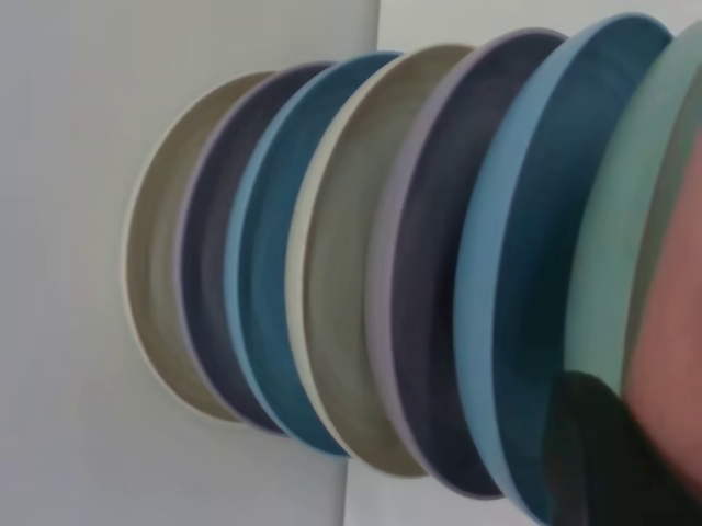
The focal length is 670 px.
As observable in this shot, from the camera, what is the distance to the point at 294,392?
28.4cm

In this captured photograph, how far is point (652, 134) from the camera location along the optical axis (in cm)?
17.9

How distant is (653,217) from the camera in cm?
17.1

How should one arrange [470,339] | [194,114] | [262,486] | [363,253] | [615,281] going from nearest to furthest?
[615,281] < [470,339] < [363,253] < [194,114] < [262,486]

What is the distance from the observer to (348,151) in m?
0.255

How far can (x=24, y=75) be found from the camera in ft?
0.919

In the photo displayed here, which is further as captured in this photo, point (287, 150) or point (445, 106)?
point (287, 150)

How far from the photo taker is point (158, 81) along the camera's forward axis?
1.068 ft

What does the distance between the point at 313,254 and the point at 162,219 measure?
0.338ft

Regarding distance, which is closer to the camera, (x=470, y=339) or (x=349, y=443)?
(x=470, y=339)

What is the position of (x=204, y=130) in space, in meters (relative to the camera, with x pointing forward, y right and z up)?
(0.321, -0.073, 0.067)

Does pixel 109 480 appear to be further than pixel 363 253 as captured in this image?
Yes

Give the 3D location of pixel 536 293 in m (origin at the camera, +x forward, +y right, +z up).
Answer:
(0.212, 0.056, -0.007)

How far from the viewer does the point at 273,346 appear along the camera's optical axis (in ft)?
0.904

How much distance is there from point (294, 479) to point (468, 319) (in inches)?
10.04

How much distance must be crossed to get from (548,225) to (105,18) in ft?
0.717

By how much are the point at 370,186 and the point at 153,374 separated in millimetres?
154

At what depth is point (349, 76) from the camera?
0.288m

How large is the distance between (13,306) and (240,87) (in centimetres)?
14.3

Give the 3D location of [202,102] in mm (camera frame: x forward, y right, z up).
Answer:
(316, -73, 79)

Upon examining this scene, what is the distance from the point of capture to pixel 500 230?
0.194 metres

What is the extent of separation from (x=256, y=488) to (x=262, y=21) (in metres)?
0.265

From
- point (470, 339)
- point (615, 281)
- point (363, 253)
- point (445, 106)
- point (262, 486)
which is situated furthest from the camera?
point (262, 486)
